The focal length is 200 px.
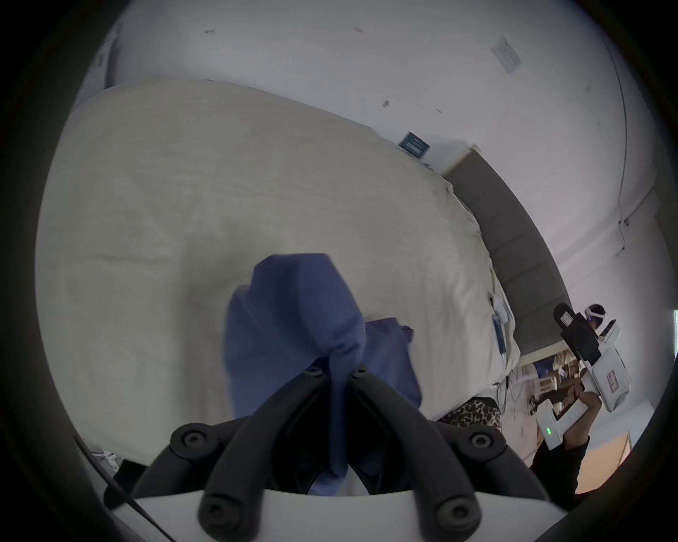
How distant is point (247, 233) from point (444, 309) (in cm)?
46.2

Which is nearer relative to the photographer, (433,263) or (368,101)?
(433,263)

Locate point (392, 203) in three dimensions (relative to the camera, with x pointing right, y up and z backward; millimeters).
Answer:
(151, 196, -543)

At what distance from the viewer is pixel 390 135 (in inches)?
37.64

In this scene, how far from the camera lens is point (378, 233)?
0.44 m

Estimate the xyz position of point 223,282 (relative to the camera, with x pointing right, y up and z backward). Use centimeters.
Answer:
(-15.2, -1.4, -23.5)

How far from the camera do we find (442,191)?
881 millimetres

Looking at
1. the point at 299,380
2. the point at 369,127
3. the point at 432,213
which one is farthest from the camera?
the point at 369,127

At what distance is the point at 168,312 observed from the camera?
0.18m

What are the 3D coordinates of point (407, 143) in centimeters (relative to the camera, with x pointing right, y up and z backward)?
(40.5, 76.9, -99.8)

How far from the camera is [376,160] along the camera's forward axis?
2.170ft

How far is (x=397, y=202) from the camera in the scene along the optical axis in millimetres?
565

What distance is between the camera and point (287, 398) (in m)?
0.07

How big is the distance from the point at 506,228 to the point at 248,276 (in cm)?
102.6

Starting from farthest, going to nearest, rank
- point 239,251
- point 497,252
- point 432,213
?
1. point 497,252
2. point 432,213
3. point 239,251

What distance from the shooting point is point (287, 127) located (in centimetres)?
49.2

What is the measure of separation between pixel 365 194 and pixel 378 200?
43mm

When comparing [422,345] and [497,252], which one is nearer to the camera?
[422,345]

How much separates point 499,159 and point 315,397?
1776 millimetres

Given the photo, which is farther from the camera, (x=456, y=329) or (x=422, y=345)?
(x=456, y=329)

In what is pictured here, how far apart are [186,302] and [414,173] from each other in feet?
3.09

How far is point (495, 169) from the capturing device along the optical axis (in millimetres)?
1104

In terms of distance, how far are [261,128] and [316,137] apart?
0.601ft
